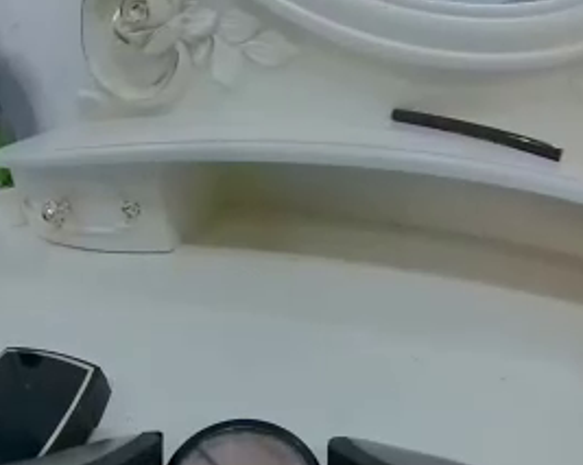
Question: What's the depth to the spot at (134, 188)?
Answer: It's roughly 0.219 meters from the lens.

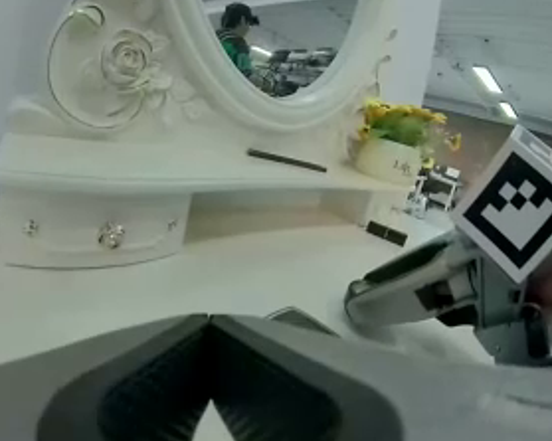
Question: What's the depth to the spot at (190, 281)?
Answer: It's roughly 0.271 meters from the lens.

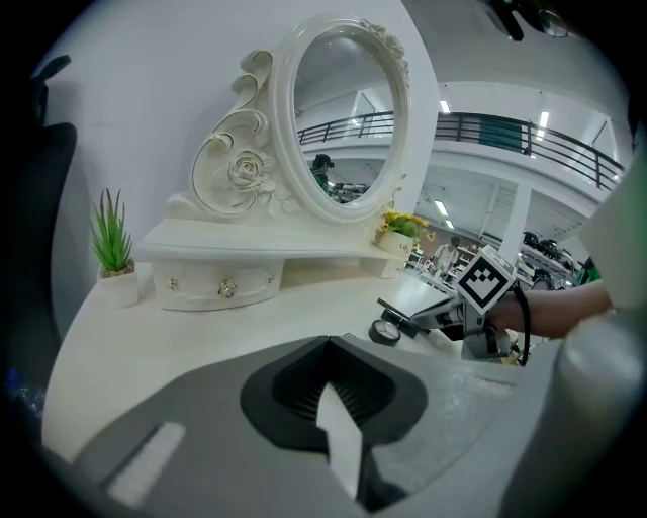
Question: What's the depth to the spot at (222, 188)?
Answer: It's roughly 0.210 meters from the lens.

